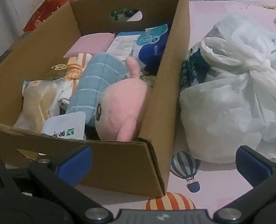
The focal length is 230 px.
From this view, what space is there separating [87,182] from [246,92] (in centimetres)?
19.1

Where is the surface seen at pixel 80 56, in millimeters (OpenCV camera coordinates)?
(-103, -97, 384)

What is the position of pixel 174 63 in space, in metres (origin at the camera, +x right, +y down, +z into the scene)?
(0.037, -0.051, 0.230)

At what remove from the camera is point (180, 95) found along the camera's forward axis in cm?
25.4

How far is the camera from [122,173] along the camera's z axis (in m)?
0.193

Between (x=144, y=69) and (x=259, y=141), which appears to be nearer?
(x=259, y=141)

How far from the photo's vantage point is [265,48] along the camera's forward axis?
0.205m

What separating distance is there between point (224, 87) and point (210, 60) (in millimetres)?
44

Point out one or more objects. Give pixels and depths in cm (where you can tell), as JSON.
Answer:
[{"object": "cardboard box", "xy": [160, 79]}, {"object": "rolled blue towel", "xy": [93, 82], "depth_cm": 30.9}, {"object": "pink plush toy", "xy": [123, 106], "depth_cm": 20.2}, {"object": "knotted plastic bag", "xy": [250, 91], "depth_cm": 19.8}]

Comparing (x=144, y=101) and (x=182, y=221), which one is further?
(x=144, y=101)

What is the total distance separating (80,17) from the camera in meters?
0.475

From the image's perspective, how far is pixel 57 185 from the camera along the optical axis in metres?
0.074

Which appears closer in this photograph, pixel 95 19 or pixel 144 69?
pixel 144 69

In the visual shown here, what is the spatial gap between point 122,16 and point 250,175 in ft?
1.426

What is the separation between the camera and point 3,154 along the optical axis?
0.823ft

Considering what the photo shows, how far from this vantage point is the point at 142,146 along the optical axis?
154 millimetres

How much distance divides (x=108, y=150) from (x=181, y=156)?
118 millimetres

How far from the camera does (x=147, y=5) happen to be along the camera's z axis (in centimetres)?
42.4
